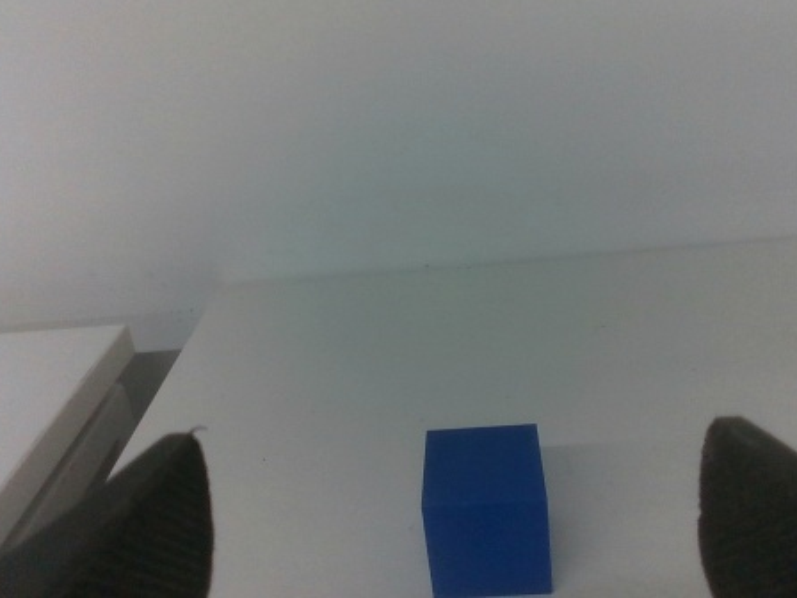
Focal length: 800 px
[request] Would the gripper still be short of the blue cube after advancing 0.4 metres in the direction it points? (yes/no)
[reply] No
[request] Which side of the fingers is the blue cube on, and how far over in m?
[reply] Right 0.018 metres
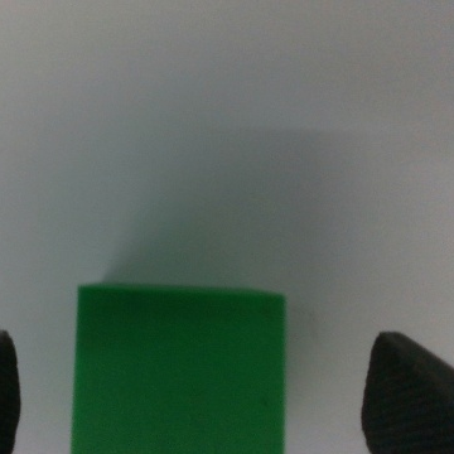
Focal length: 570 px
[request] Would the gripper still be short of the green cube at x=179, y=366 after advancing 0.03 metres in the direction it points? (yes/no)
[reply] No
